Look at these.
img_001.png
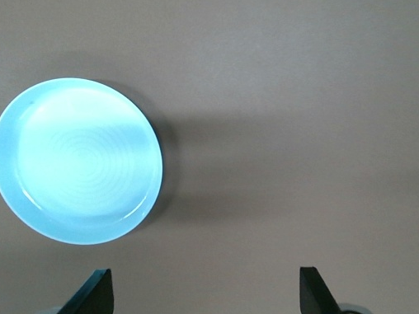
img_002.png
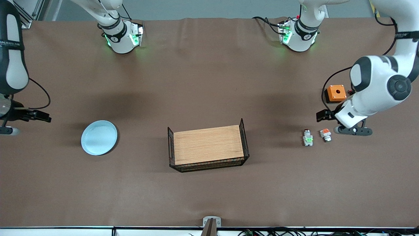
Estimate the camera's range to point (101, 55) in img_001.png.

Looks like 13.5 in.

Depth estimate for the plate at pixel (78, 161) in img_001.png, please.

It's about 14.5 in away.

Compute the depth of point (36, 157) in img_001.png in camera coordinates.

14.5 in, roughly.

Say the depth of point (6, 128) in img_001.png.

The depth is 14.1 in.

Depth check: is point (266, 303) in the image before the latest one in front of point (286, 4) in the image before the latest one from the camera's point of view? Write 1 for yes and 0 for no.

0

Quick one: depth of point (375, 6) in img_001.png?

Its depth is about 12.5 in.

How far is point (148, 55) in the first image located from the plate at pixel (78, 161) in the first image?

It's about 5.6 in.

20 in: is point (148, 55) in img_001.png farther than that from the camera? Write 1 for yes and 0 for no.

0

